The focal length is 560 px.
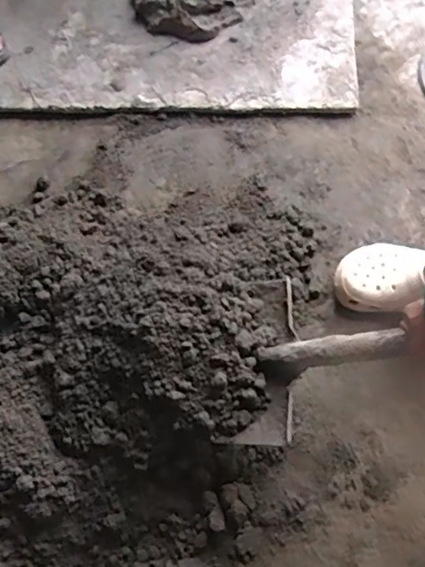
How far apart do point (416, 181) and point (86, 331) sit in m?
0.65

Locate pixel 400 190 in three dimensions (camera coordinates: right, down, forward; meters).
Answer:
(0.338, -0.170, 1.011)

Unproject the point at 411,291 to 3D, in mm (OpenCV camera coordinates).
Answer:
(305, 10, 870)

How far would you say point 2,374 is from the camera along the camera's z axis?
820mm

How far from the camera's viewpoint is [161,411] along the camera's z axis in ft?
2.41

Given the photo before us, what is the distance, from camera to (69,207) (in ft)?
3.27

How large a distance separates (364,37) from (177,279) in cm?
71.4

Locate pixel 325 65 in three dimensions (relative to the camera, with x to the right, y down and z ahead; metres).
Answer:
(0.224, -0.435, 1.093)

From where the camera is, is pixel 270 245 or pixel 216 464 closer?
pixel 216 464

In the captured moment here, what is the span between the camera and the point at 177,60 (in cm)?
111.9

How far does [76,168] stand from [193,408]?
558 mm

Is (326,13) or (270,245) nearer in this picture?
(270,245)

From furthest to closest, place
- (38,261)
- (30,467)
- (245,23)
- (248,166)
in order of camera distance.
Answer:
(245,23)
(248,166)
(38,261)
(30,467)

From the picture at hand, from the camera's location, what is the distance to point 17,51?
3.744 ft

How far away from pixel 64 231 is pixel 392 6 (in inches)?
33.56

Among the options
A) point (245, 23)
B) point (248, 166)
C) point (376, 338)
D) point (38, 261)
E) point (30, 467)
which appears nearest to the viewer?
point (376, 338)

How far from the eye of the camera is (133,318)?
75.2 centimetres

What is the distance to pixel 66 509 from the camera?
29.57 inches

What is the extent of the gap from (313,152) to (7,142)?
0.59 metres

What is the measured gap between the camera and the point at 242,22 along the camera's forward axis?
1147 mm

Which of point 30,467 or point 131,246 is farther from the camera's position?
point 131,246

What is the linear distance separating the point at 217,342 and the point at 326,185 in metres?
0.42

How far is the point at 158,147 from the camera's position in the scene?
3.492 feet
